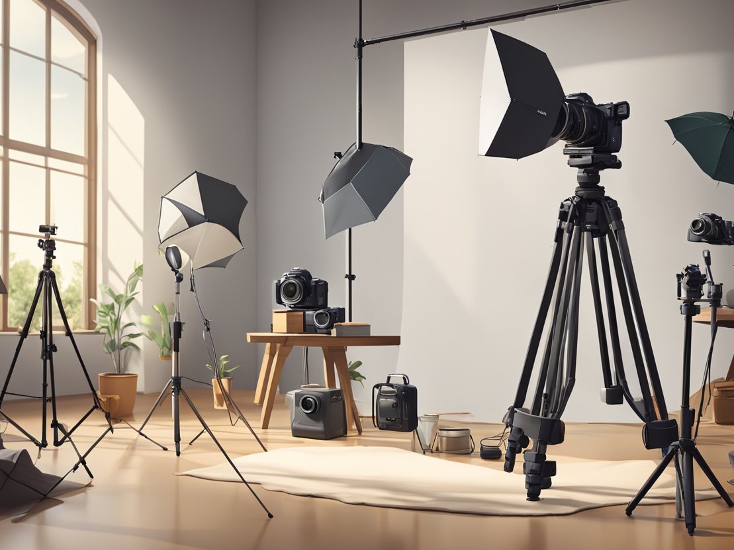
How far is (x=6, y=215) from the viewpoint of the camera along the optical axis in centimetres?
622

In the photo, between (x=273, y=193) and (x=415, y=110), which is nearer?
(x=415, y=110)

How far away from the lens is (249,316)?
7619mm

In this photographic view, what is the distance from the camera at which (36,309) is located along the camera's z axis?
257 inches

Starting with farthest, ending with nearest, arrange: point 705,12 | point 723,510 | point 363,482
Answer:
1. point 705,12
2. point 363,482
3. point 723,510

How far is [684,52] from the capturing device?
5325 millimetres

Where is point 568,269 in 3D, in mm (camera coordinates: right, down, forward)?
(736, -21, 2816)

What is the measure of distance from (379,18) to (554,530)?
5.35m

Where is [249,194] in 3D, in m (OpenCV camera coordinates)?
(-1.16, -0.80, 7.65)

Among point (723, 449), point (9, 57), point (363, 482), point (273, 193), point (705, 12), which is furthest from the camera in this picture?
point (273, 193)

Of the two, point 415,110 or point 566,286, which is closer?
point 566,286

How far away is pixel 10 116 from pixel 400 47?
3275 millimetres

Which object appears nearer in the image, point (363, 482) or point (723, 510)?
point (723, 510)

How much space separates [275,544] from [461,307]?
368 centimetres

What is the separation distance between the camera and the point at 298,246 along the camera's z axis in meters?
7.34

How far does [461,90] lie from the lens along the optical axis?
5.98 m

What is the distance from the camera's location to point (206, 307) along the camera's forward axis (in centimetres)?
729

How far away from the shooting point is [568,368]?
2.90m

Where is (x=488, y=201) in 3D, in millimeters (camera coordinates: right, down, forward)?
(918, -556, 5813)

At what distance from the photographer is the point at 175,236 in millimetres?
3714

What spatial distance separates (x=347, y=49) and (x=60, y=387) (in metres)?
3.87

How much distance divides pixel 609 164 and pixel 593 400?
3.00 m

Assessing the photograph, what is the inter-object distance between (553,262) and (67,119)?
532cm
